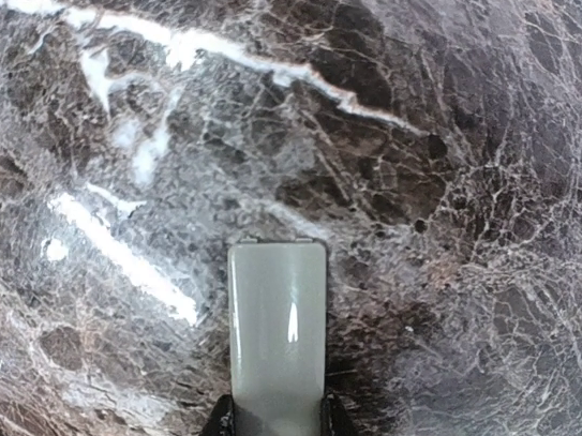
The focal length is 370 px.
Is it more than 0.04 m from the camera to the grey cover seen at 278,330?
yep
